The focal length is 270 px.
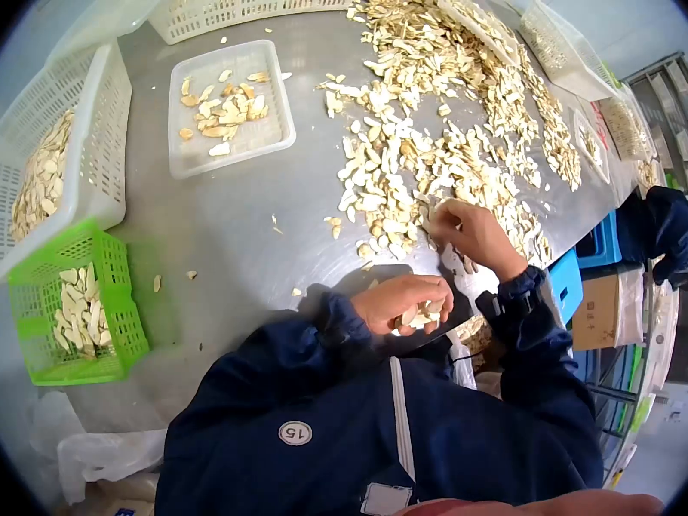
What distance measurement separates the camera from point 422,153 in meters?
0.429

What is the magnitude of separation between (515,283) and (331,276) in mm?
267

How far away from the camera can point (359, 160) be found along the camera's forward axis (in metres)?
0.404

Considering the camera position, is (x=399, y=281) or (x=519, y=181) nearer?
(x=399, y=281)

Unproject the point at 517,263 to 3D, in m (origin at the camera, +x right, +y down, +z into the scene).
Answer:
(0.244, 0.010, 0.316)

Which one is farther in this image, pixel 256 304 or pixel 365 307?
pixel 256 304

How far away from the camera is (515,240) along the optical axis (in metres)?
0.447

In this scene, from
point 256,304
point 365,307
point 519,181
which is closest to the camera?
point 365,307

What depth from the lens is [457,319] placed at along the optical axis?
0.431 m

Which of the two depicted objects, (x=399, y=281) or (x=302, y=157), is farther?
(x=302, y=157)

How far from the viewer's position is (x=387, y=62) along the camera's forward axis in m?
0.428

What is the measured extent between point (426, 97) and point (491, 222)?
0.990 ft

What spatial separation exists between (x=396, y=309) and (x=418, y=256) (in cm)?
12.4

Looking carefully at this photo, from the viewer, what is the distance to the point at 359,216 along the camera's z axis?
402 millimetres

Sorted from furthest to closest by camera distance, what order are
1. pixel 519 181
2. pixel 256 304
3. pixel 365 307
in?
1. pixel 519 181
2. pixel 256 304
3. pixel 365 307

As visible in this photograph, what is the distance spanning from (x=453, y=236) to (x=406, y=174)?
13.9cm

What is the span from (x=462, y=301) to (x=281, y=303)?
30.4 cm

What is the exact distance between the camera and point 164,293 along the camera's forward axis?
1.152 ft

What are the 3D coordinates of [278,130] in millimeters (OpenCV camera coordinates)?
(-107, -202, 379)

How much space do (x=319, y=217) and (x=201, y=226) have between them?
0.184 metres

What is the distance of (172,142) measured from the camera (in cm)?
32.6

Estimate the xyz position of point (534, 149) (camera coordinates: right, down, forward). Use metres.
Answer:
(0.484, -0.273, 0.504)

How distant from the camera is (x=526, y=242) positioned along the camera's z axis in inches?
18.30
